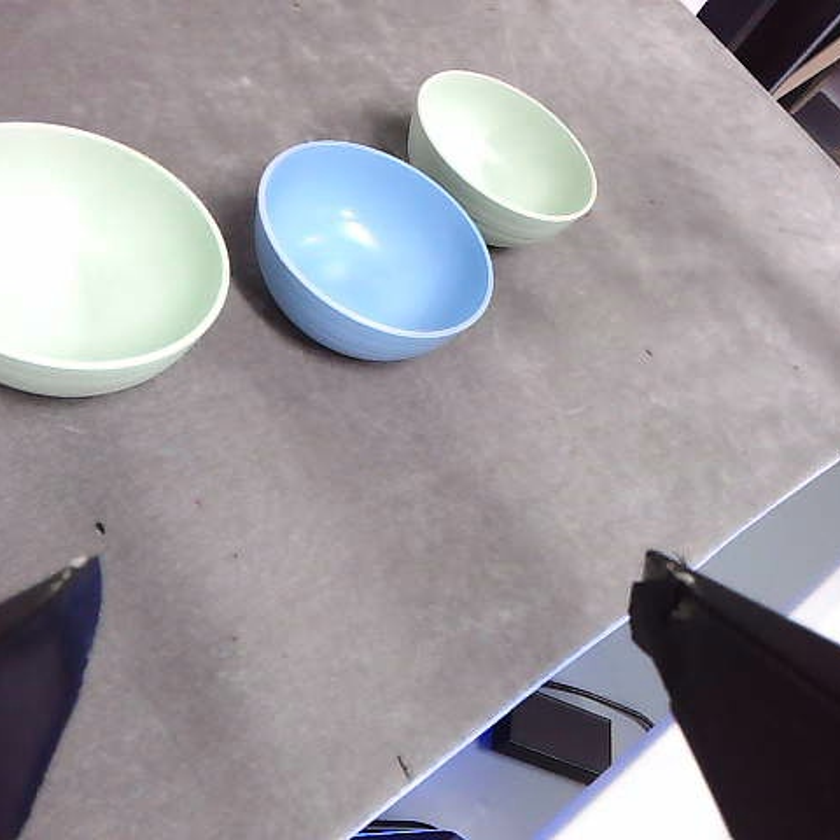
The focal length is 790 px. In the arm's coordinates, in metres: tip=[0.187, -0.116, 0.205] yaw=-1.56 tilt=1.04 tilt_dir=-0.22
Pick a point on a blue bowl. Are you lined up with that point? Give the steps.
Blue bowl: at (377, 263)
Going straight down, the gripper lands at: (159, 814)
Error right in the picture ≈ 0.078 m
Error up in the picture ≈ 0.305 m
Picture right, in the arm's axes = (cos(yaw), sin(yaw)) = (cos(-1.56), sin(-1.56)) = (0.011, -1.000)
Picture up, in the arm's axes = (-sin(yaw), cos(yaw)) = (1.000, 0.011)
Move = error right × picture right + error up × picture up = 0.078 × (0.011, -1.000) + 0.305 × (1.000, 0.011) = (0.306, -0.075) m
Goal = tip + move = (0.187, -0.116) + (0.306, -0.075) = (0.493, -0.191) m
Distance to move = √(0.306² + (-0.075)²) = 0.315 m
Lined up (within 0.02 m)? 0.315 ≥ 0.02, so no
